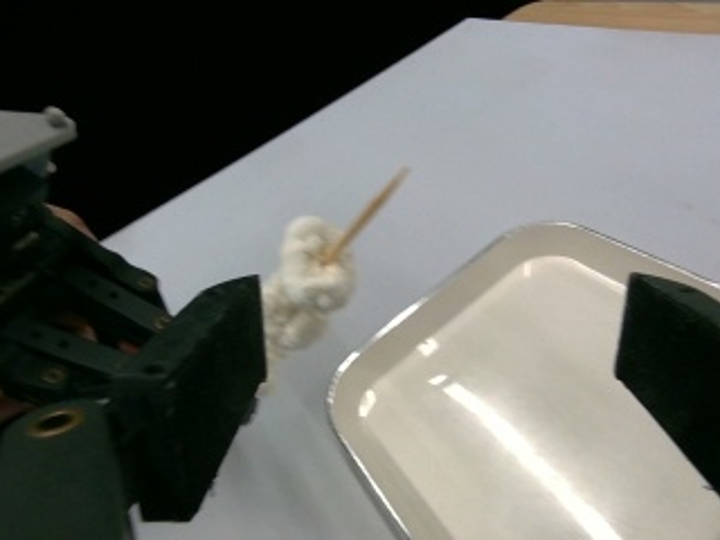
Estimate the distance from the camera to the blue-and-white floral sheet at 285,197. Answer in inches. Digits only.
not in frame
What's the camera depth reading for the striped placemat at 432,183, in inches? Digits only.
can't see any striped placemat
Give the depth of the tray at 394,327 relative to the camera. Answer in inches. Digits only.
9
What's the depth to the surface at 149,298, in inches? Digits only.
8
